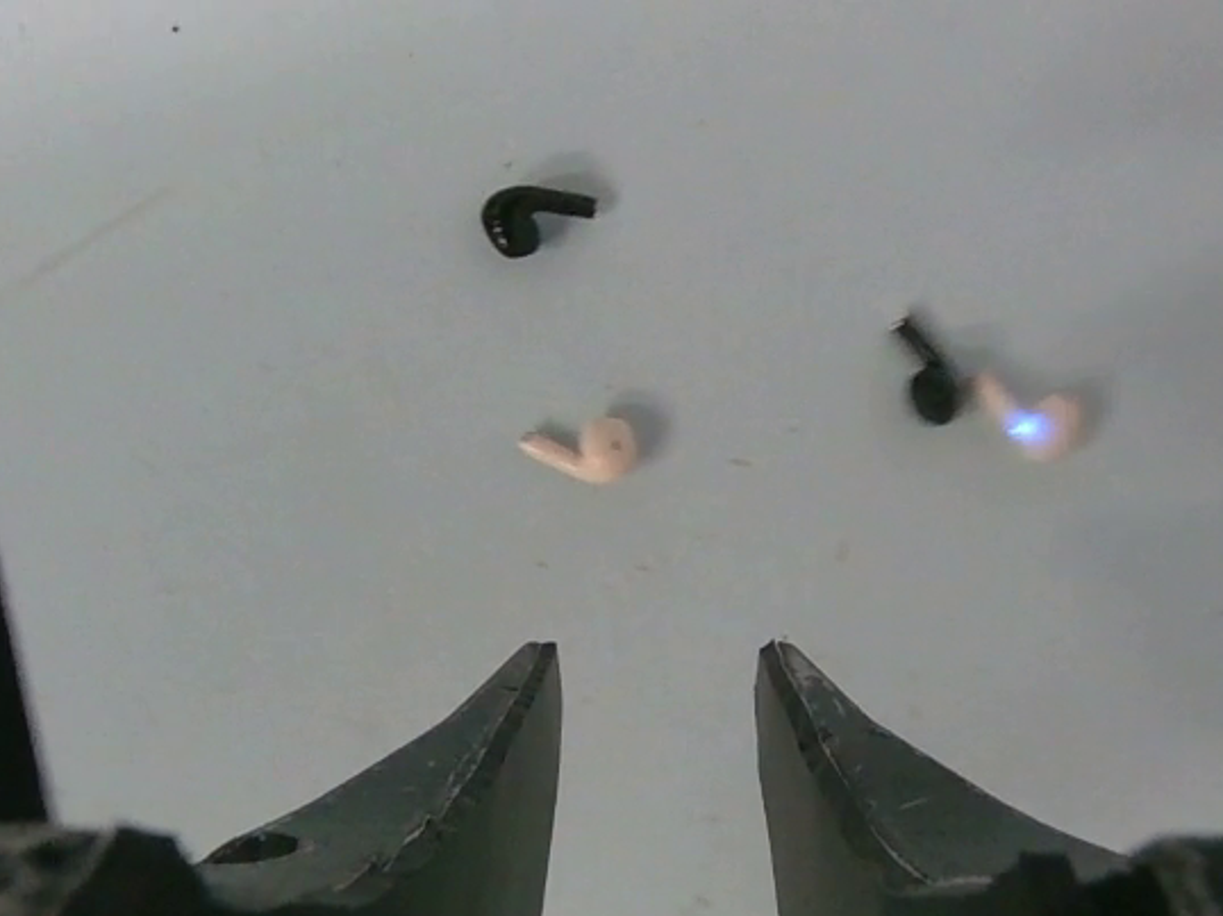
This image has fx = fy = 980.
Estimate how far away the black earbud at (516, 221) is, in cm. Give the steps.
Real span ≈ 2.5 cm
Endpoints: (488, 239), (566, 191)
Span in pixels = √((566 − 488)² + (239 − 191)²) = 92 px
Depth = focal length × real span / span in pixels = 980 × 2.5 / 92 = 26.6 cm
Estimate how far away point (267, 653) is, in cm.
28.3
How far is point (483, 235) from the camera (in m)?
0.27
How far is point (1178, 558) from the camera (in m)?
0.27
